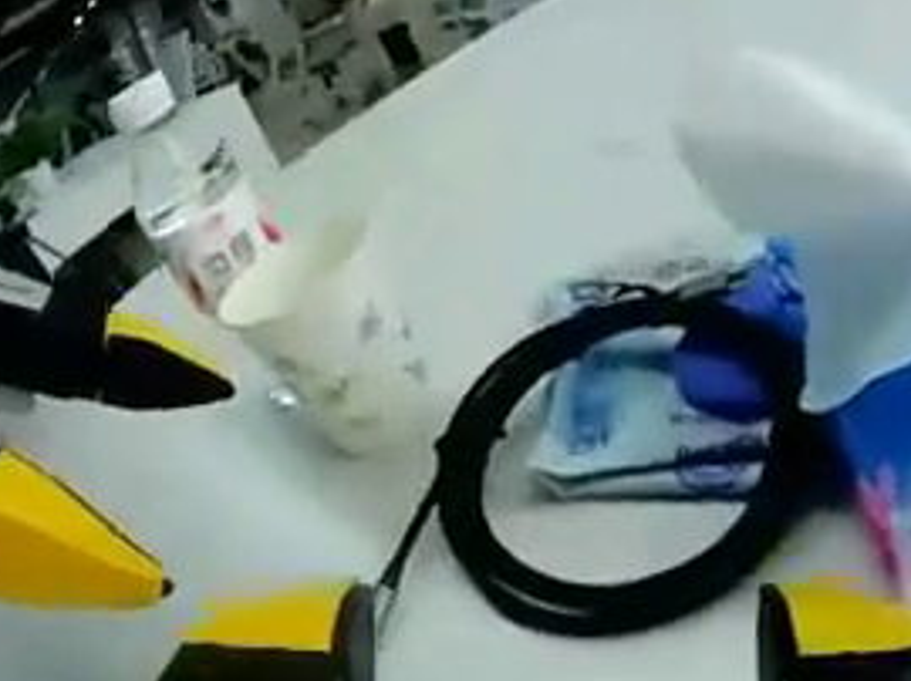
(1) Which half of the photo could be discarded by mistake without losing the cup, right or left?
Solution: right
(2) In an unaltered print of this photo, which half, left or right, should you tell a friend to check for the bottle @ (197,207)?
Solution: left
